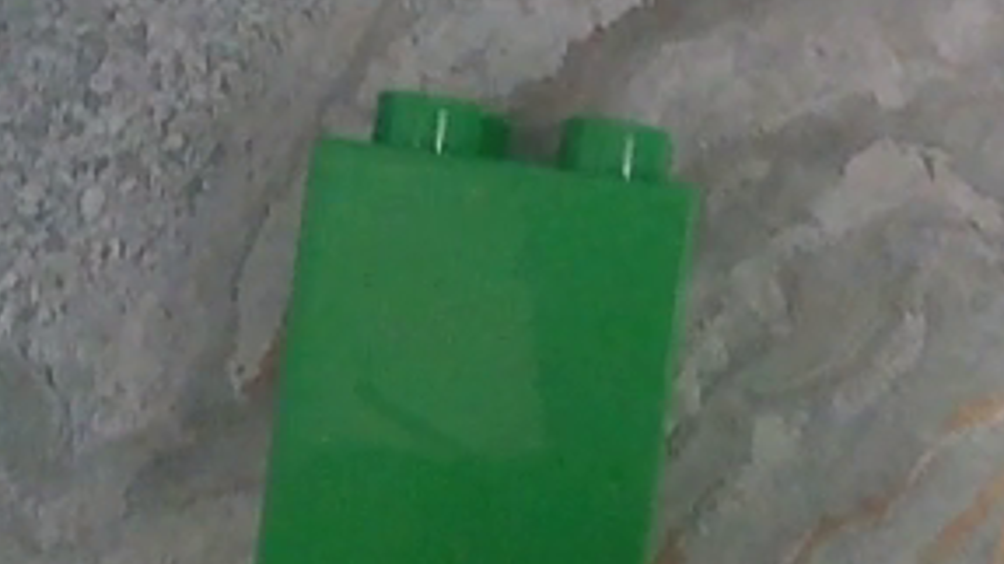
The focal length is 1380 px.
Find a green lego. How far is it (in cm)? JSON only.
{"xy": [481, 345], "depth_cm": 11.1}
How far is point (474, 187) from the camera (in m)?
0.111
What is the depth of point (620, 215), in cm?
11.1
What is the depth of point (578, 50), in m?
0.142
